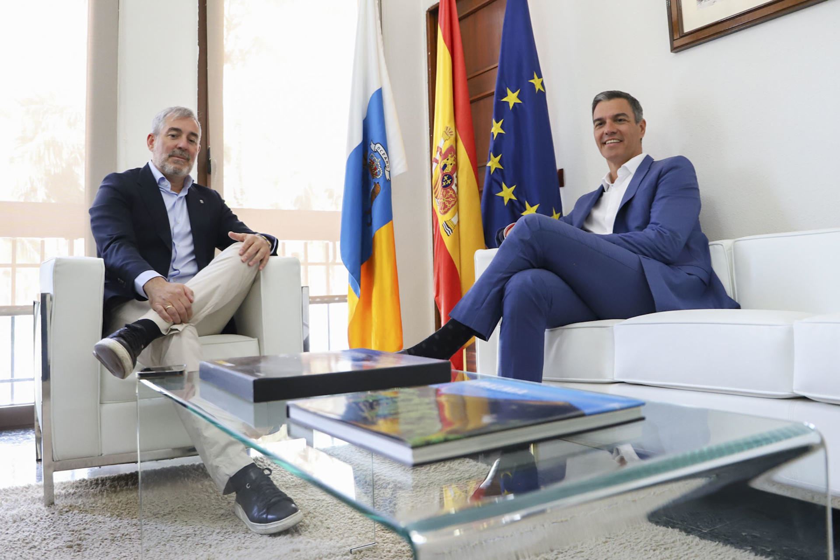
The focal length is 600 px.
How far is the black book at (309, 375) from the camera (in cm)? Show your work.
Edge pixels: (201, 380), (450, 363)
Actual span: about 35.0 cm
Apparent span = sqrt((450 - 201)^2 + (380 - 363)^2) = 250 px
Distance from the camera = focal length * actual span / apparent span = 600 * 35.0 / 250 = 84.0 cm
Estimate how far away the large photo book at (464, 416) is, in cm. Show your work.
Edge pixels: (288, 418), (642, 402)
Actual span: about 33.0 cm
Apparent span = sqrt((642 - 288)^2 + (418 - 402)^2) = 354 px
Distance from the camera = focal length * actual span / apparent span = 600 * 33.0 / 354 = 55.9 cm
